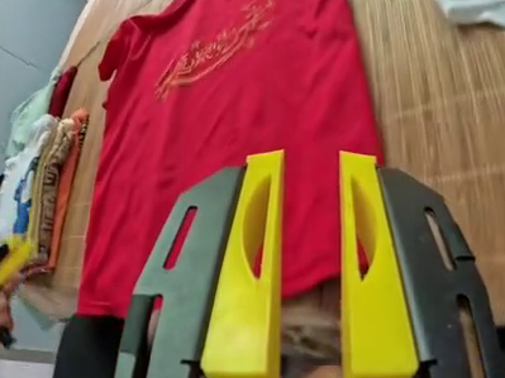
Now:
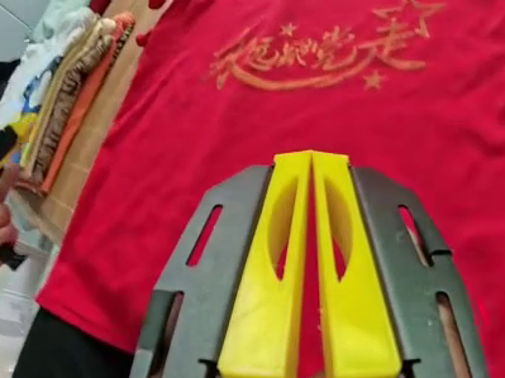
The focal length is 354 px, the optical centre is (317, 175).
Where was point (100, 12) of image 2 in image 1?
[58, 115]
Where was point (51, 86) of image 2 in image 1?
[35, 182]
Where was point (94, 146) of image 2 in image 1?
[82, 216]
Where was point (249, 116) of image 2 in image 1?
[176, 145]
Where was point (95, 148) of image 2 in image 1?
[83, 217]
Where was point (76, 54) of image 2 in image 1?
[49, 152]
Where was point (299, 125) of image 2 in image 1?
[206, 137]
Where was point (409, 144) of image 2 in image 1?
[267, 119]
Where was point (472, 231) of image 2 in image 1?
[309, 152]
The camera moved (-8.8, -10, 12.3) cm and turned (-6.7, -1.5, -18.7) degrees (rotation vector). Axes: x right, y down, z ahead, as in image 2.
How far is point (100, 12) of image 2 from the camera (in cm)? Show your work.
Same point in image 1: (58, 115)
Lens distortion: too large to triangulate
Depth ≈ 84.1 cm
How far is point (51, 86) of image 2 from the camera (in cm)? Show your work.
Same point in image 1: (35, 182)
Lens distortion: too large to triangulate
Depth ≈ 53.1 cm
